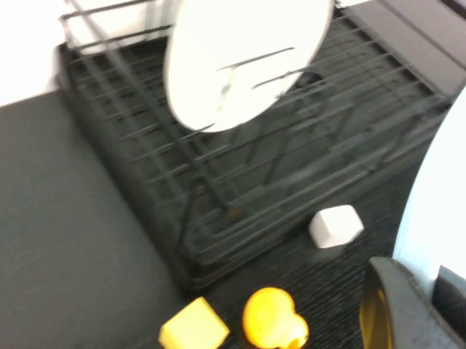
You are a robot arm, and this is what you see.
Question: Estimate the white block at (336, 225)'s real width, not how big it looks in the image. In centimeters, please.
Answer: Close to 5.1 cm.

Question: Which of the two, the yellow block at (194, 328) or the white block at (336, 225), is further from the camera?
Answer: The white block is deeper.

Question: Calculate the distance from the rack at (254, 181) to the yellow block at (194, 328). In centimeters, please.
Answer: Roughly 18.5 cm in a straight line.

